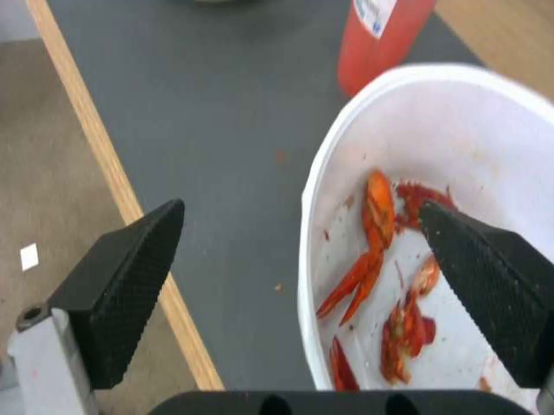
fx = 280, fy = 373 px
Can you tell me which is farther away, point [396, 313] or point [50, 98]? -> point [50, 98]
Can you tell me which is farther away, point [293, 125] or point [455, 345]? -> point [293, 125]
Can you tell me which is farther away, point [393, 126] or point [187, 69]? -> point [187, 69]
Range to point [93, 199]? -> about 107.4cm
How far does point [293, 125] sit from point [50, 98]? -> about 136.6cm
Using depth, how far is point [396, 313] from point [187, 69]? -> about 26.3cm
